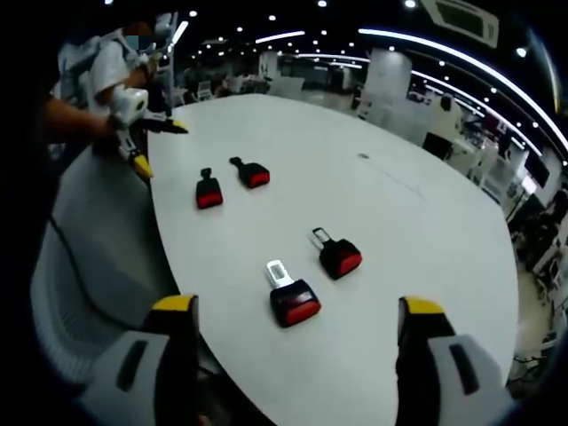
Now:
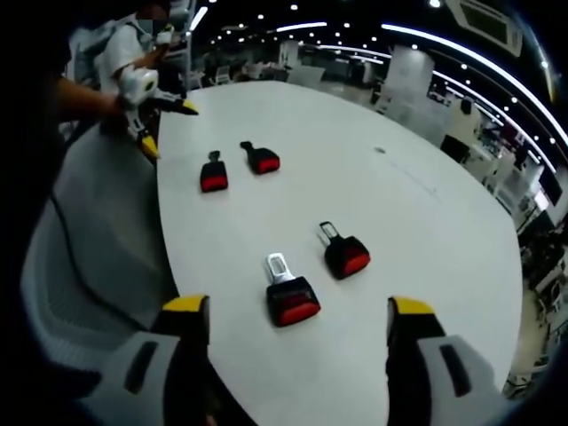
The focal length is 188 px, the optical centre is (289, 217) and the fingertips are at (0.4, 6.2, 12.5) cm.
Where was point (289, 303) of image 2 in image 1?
[292, 305]
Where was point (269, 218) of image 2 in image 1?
[264, 229]
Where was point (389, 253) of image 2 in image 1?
[379, 252]
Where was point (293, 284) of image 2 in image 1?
[294, 287]
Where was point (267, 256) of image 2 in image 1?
[267, 264]
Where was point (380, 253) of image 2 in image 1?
[371, 252]
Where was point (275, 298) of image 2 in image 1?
[279, 302]
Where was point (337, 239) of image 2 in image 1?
[330, 242]
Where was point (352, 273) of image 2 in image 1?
[347, 273]
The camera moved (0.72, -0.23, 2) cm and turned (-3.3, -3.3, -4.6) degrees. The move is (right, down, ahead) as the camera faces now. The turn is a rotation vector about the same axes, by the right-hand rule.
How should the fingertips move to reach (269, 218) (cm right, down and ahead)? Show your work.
Same point in image 1: (264, 229)
Lens distortion: small
Without the rotation = (264, 229) rotated by (3.3, 3.3, 4.6) degrees = (275, 217)
Disparity in x = 275 - 269 = 6 px, too small to triangulate
Estimated depth ≈ 29.0 cm
Right of the camera = (x - centre x) · depth / focal length = (269 - 289) · 29.0 / 188 = -3.1 cm
Down from the camera = (y - centre y) · depth / focal length = (218 - 217) · 29.0 / 188 = 0.2 cm
Offset = (right, down, depth) - fingertips = (-3.1, 0.2, 29.0) - (0.4, 6.2, 12.5) = (-3.5, -6.0, 16.5) cm
If I closed now, would that point be between the fingertips? no
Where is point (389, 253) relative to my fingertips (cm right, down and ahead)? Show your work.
Same point in image 1: (379, 252)
Lens distortion: too large to triangulate
Estimated depth ≈ 26.6 cm
Right of the camera ≈ 15.9 cm
Down from the camera ≈ 5.7 cm
Offset = (right, down, depth) - fingertips = (15.9, 5.7, 26.6) - (0.4, 6.2, 12.5) = (15.5, -0.5, 14.1) cm
If I closed now, would that point be between the fingertips? no
